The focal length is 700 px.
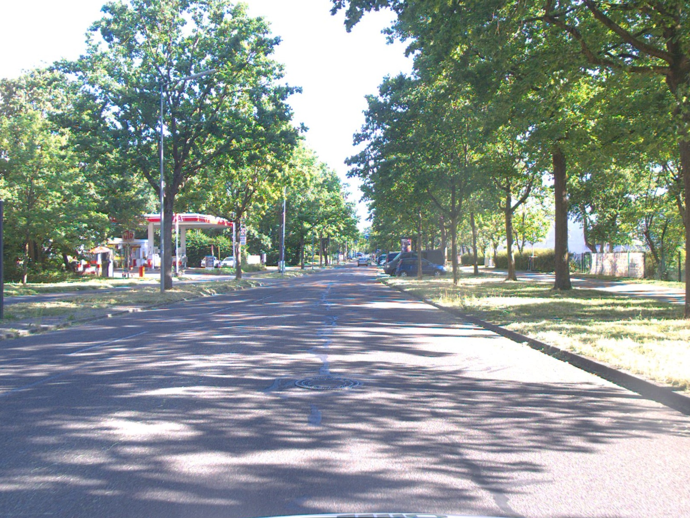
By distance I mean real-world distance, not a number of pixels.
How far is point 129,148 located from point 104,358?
61.6 feet

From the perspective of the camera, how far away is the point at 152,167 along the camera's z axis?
30179 mm

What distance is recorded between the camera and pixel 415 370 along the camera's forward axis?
9491 mm

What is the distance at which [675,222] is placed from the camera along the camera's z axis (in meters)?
37.3

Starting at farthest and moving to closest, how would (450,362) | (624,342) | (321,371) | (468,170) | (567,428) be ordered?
(468,170) → (624,342) → (450,362) → (321,371) → (567,428)

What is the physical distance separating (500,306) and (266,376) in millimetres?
12672

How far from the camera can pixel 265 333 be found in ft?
45.2

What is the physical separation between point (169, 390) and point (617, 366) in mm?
5900

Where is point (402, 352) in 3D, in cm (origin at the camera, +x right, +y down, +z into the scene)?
(93, 144, 1131)

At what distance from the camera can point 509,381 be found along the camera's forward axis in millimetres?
8786

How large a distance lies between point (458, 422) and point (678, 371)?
367cm

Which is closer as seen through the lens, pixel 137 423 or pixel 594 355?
pixel 137 423

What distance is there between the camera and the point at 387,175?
36.1m

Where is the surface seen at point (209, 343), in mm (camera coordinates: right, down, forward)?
(-2392, 1424, 12329)

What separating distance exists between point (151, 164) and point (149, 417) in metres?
25.0

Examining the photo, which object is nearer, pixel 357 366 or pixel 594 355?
pixel 357 366

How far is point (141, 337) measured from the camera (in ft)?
47.0

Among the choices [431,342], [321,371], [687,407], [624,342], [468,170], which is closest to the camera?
[687,407]

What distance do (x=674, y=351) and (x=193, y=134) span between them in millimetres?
27008

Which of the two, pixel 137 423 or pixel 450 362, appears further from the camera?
pixel 450 362

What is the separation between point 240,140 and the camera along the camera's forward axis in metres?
31.4

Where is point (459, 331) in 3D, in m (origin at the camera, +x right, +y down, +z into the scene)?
(2.41, 1.45, 14.59)

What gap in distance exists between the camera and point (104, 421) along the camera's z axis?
258 inches
